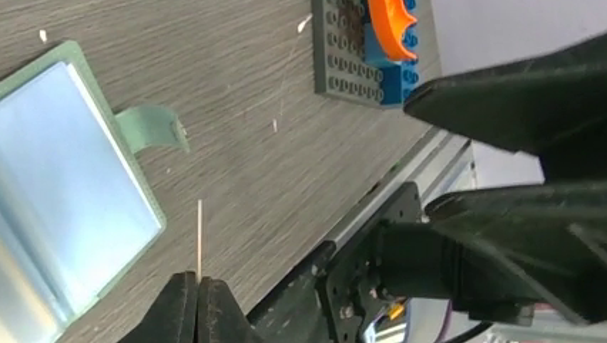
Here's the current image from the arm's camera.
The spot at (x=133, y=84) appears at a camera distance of 30.6 cm.
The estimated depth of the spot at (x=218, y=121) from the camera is 36.5 cm.
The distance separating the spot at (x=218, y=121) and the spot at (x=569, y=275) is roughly 21.5 cm.
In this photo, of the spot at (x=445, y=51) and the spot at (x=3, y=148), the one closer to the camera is the spot at (x=3, y=148).
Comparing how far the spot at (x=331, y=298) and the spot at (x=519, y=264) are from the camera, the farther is the spot at (x=331, y=298).
